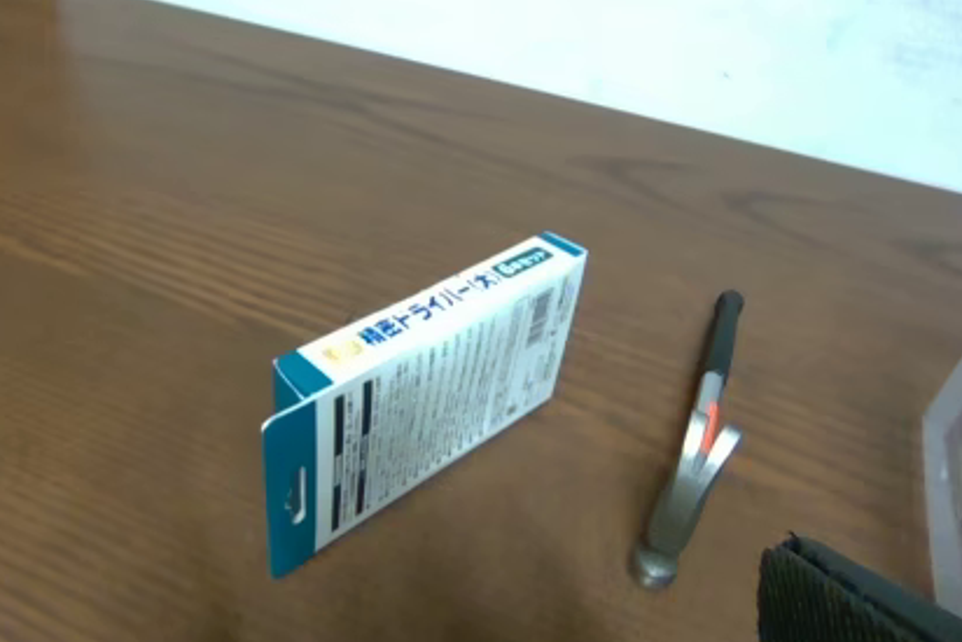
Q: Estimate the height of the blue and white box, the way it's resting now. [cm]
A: 7.8 centimetres.
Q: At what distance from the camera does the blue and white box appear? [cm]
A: 24.6 centimetres.
